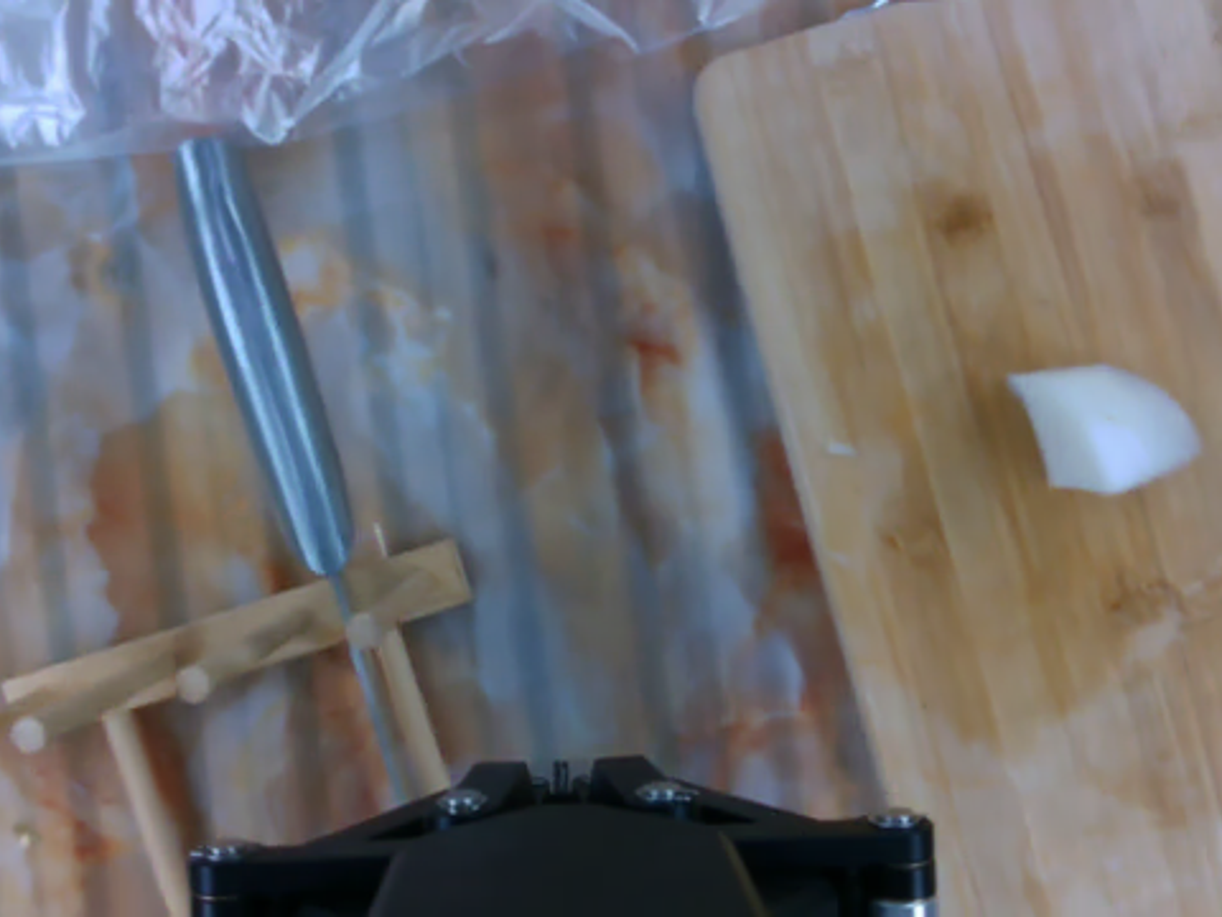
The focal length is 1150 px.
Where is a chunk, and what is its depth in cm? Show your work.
Position in the image: (1106, 426)
Edge pixels: (1039, 445), (1166, 392)
Apparent size = √((1166 - 1039)² + (445 - 392)²) = 138 px
Real size ≈ 3.9 cm
Depth = focal length × real size / apparent size = 1150 × 3.9 / 138 = 32.5 cm
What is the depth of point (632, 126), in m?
0.376
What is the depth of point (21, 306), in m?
0.388
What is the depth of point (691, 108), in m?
0.375
